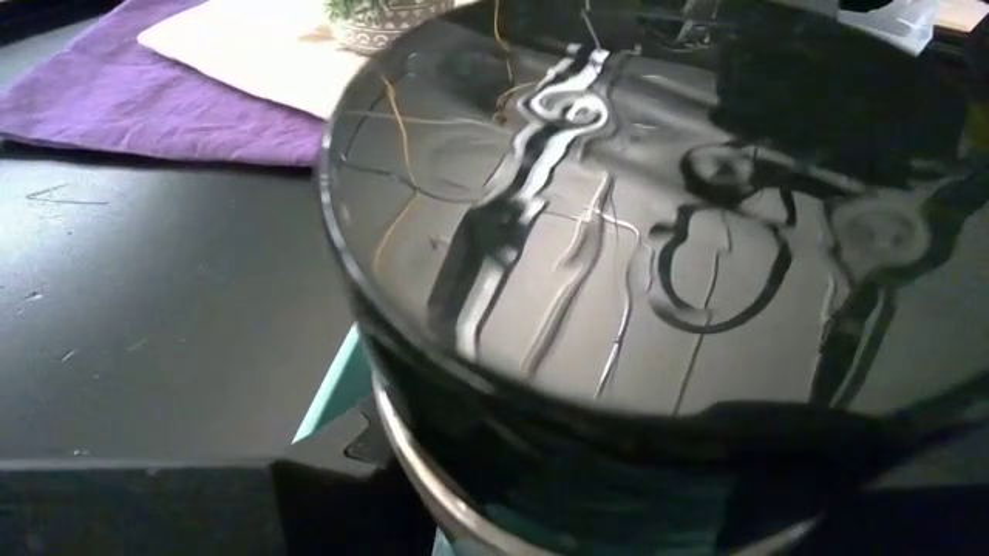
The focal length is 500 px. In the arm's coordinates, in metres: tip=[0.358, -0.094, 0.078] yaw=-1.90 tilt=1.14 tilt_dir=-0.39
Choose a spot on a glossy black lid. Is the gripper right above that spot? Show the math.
Glossy black lid: pixel (618, 232)
Spot straight below the gripper: (545, 370)
Error right in the image ≈ 0.002 m
Error up in the image ≈ -0.006 m, ignoring height (the point only appears above the landing spot because of the viewpoint)
Image right, in the arm's axes = (cos(yaw), sin(yaw)) = (cos(-1.90), sin(-1.90)) = (-0.323, -0.946)
Image up, in the arm's axes = (-sin(yaw), cos(yaw)) = (0.946, -0.323)
Move = error right · image right + error up · image up = 0.002 · (-0.323, -0.946) + (-0.006) · (0.946, -0.323) = (-0.006, 0.000) m
Target = tip + move = (0.358, -0.094) + (-0.006, 0.000) = (0.352, -0.094) m
Distance to move = √((-0.006)² + 0.000²) = 0.006 m
Lined up (within 0.02 m)? 0.006 < 0.02, so yes
